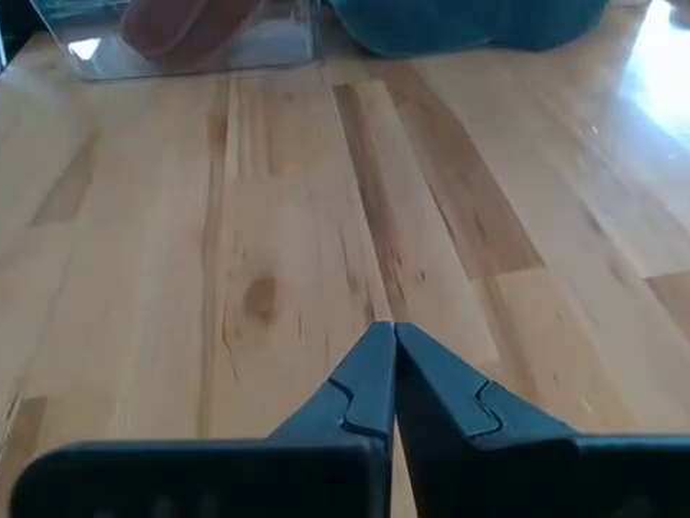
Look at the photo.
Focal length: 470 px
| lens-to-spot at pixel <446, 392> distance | 7 cm. |
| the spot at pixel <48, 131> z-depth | 37 cm. |
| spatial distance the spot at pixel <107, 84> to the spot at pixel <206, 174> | 19 cm. |
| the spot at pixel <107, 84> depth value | 43 cm. |
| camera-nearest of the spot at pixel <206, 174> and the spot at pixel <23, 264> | The spot at pixel <23, 264>. |
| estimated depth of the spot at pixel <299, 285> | 24 cm. |
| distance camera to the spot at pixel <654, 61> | 38 cm. |
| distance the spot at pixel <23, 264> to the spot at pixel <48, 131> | 16 cm. |
